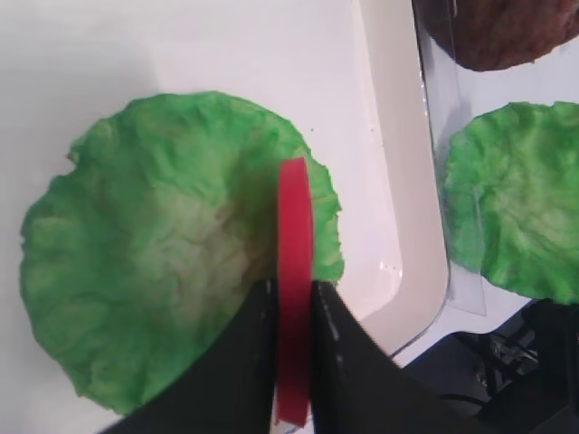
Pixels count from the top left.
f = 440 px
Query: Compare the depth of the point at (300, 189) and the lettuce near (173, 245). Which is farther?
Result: The lettuce near (173, 245).
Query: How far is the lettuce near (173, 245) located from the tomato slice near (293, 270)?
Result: 6.0 cm.
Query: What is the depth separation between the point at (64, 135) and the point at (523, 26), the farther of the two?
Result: 5.9 cm.
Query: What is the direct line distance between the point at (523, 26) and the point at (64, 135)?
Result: 20.1 cm.
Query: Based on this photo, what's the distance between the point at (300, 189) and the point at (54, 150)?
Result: 8.7 cm.
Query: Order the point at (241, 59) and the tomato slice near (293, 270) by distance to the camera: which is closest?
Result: The tomato slice near (293, 270).
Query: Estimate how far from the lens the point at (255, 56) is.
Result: 19.2 cm.
